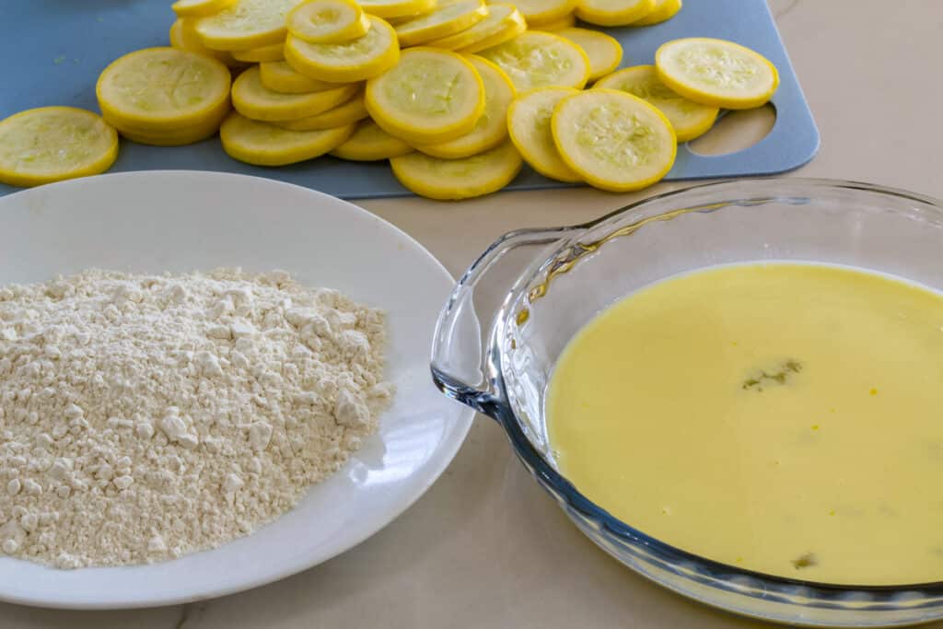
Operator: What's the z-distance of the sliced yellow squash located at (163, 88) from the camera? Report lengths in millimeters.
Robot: around 697mm
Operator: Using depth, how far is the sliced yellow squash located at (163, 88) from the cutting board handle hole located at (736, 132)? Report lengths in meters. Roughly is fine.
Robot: around 0.24m
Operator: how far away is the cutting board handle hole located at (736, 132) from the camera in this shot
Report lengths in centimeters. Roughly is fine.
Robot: around 70cm
